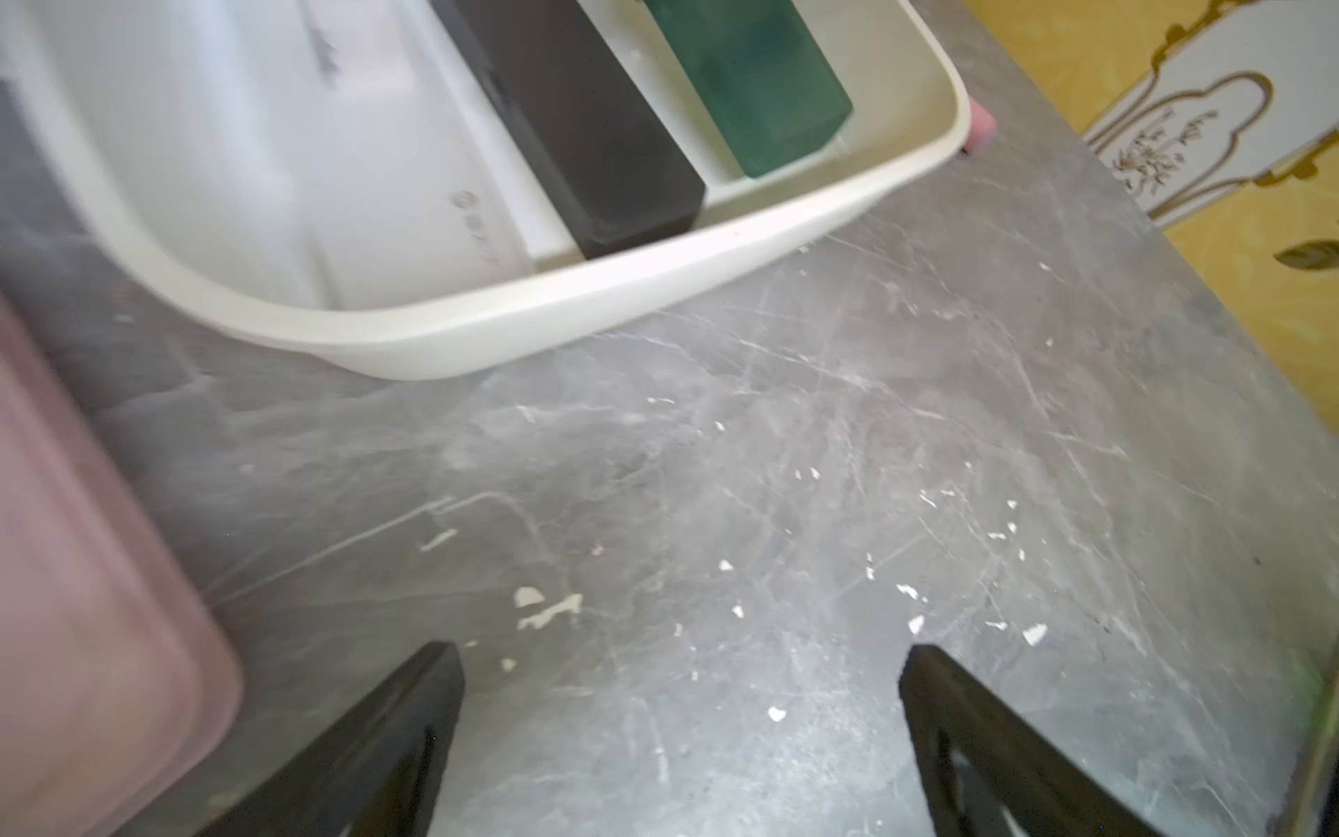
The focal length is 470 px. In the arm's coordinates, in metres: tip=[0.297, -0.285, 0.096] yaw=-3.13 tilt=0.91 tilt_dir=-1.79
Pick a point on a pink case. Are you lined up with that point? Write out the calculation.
Pink case: at (118, 660)
Going straight down, the gripper lands at: (603, 648)
Gap right in the image ≈ -0.130 m
Gap up in the image ≈ 0.000 m
Image right, in the arm's axes = (cos(yaw), sin(yaw)) = (cos(-3.13), sin(-3.13)) = (-1.000, -0.012)
Image up, in the arm's axes = (-sin(yaw), cos(yaw)) = (0.012, -1.000)
Move = gap right × image right + gap up × image up = -0.130 × (-1.000, -0.012) + 0.000 × (0.012, -1.000) = (0.130, 0.002) m
Target = tip + move = (0.297, -0.285) + (0.130, 0.002) = (0.427, -0.283) m
Length of the move = √(0.130² + 0.002²) = 0.130 m
Lined up (within 0.02 m)? 0.130 ≥ 0.02, so no
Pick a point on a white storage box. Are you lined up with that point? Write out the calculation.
White storage box: at (318, 196)
Going straight down, the gripper lands at: (603, 648)
Gap right in the image ≈ -0.131 m
Gap up in the image ≈ 0.161 m
Image right, in the arm's axes = (cos(yaw), sin(yaw)) = (cos(-3.13), sin(-3.13)) = (-1.000, -0.012)
Image up, in the arm's axes = (-sin(yaw), cos(yaw)) = (0.012, -1.000)
Move = gap right × image right + gap up × image up = -0.131 × (-1.000, -0.012) + 0.161 × (0.012, -1.000) = (0.133, -0.159) m
Target = tip + move = (0.297, -0.285) + (0.133, -0.159) = (0.430, -0.444) m
Length of the move = √(0.133² + (-0.159)²) = 0.207 m
Lined up (within 0.02 m)? 0.207 ≥ 0.02, so no
